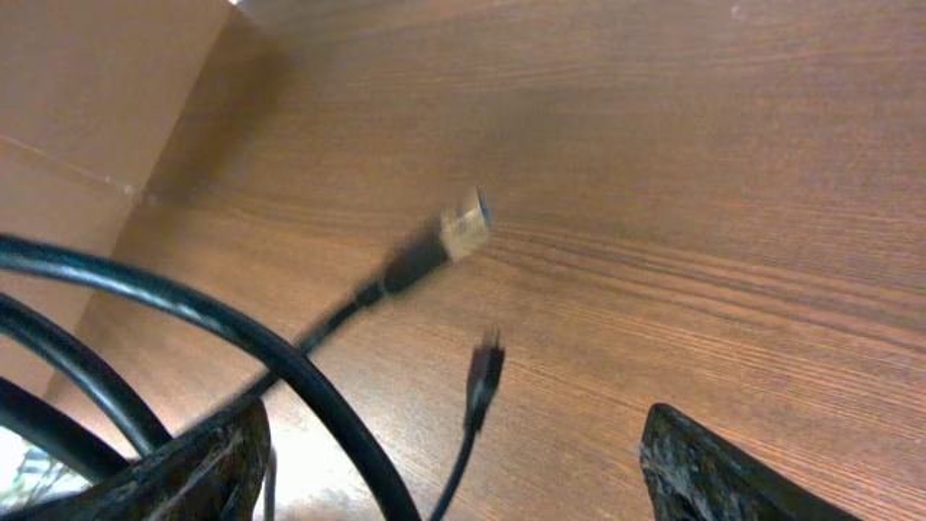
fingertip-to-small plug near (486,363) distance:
26.3 centimeters
